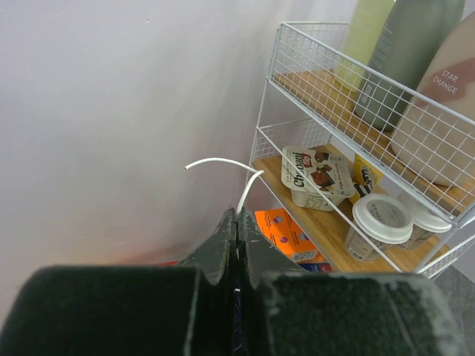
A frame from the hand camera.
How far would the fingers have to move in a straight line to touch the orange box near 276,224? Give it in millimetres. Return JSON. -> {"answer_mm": 428}
